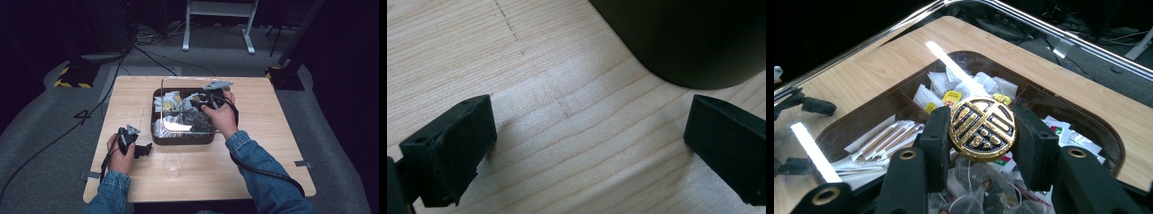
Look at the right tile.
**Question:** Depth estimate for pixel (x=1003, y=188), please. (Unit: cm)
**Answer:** ~17.8 centimeters.

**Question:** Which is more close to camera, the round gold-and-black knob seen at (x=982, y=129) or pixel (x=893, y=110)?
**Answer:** The round gold-and-black knob seen at (x=982, y=129).

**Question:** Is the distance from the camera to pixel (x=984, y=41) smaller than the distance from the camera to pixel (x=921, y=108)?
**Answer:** No.

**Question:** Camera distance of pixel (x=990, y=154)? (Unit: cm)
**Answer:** ~8.4 centimeters.

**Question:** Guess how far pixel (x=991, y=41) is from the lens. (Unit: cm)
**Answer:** ~43.4 centimeters.

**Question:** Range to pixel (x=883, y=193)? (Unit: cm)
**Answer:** ~5.1 centimeters.

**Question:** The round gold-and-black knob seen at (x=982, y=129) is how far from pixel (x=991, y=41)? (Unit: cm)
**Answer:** ~38.2 centimeters.

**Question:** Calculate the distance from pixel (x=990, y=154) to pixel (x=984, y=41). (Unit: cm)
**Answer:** ~39.0 centimeters.

